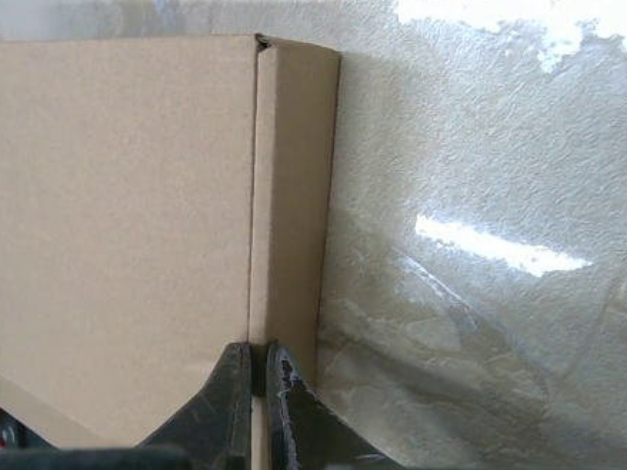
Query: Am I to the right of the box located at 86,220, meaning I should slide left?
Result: yes
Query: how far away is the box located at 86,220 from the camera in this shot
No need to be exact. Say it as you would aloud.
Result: seven inches
